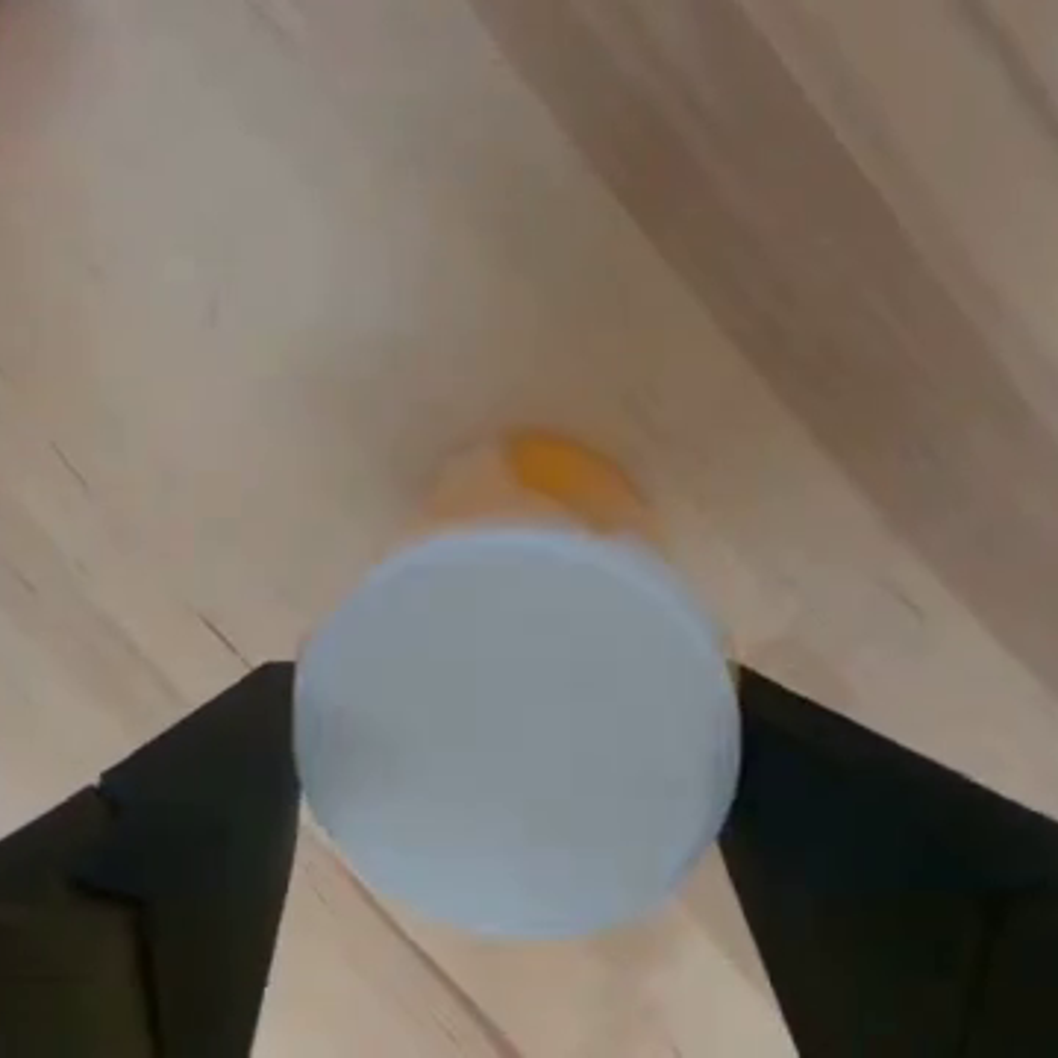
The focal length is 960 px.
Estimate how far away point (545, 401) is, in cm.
15.0
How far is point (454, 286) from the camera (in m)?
0.147
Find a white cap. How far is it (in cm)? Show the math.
Position in the image: (518, 730)
Edge pixels: (517, 530), (517, 936)
Size in the image = 936 - 530 = 406 px
Real size ≈ 4.0 cm
Depth = focal length * real size / size in the image = 960 * 4.0 / 406 = 9.5 cm
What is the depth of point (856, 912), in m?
0.075
